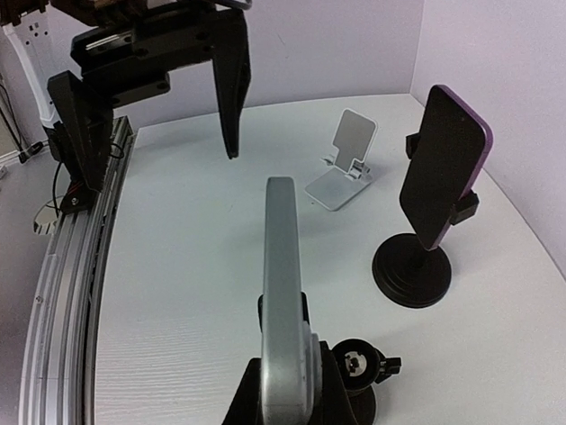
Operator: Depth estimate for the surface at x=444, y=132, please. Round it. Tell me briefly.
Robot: The range from the camera to the surface at x=444, y=132 is 21 cm.
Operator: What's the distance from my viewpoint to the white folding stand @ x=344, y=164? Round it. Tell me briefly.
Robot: Relative to the camera, the white folding stand @ x=344, y=164 sits at a depth of 47 cm.
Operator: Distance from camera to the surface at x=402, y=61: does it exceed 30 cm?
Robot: yes
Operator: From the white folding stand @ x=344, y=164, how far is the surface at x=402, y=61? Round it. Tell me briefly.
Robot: As the crow flies, the white folding stand @ x=344, y=164 to the surface at x=402, y=61 is 46 cm.
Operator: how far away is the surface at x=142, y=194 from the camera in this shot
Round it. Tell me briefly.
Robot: The range from the camera to the surface at x=142, y=194 is 51 cm.
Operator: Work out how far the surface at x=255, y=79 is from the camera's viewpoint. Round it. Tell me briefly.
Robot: Measured from the camera, the surface at x=255, y=79 is 67 cm away.
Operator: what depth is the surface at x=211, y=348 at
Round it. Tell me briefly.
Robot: The range from the camera to the surface at x=211, y=348 is 33 cm.
